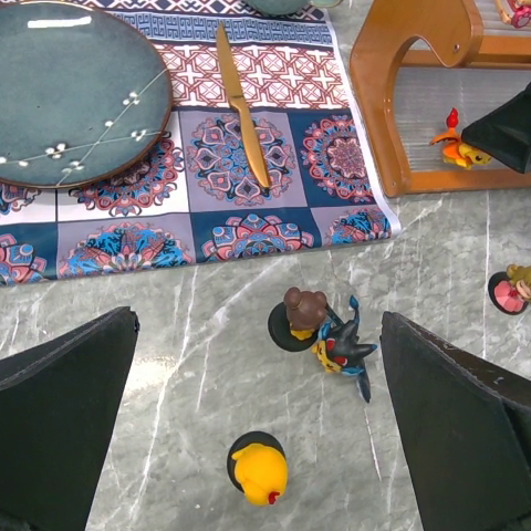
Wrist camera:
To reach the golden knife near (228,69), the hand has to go left.
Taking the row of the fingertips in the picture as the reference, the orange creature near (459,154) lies above it.
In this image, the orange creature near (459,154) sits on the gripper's right.
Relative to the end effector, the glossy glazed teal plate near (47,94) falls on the left.
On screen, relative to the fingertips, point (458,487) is lower.
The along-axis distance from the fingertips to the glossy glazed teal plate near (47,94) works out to 30.2 cm.
